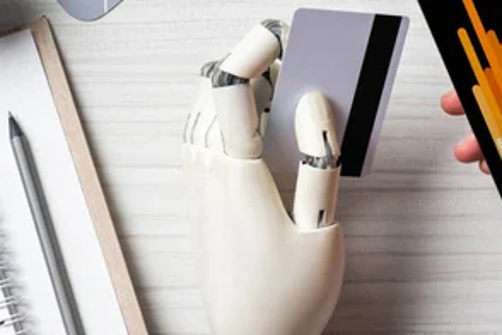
Question: Distance of the credit card from the lens, in centimetres?
Answer: About 75.0 centimetres.

Question: Distance of the point at (89, 183) from the lens, in centimetres?
Answer: About 79.3 centimetres.

Question: Distance of the point at (472, 211) from the lens, in centimetres?
Answer: About 79.9 centimetres.

Question: Distance of the point at (48, 245) from the lens, in centimetres?
Answer: About 79.1 centimetres.

Question: Distance of the point at (238, 270) from the lens, in centimetres?
Answer: About 74.1 centimetres.

